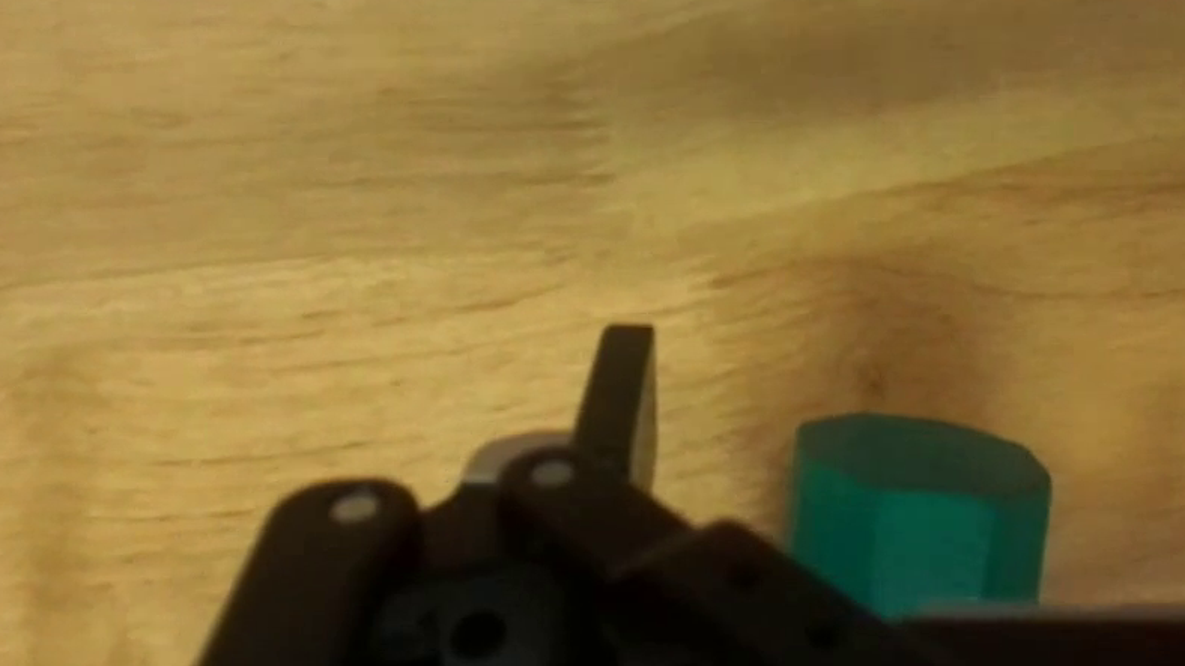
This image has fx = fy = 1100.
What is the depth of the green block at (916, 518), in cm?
15.6
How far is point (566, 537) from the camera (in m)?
0.104
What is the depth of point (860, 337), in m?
0.186
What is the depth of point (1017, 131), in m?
0.182
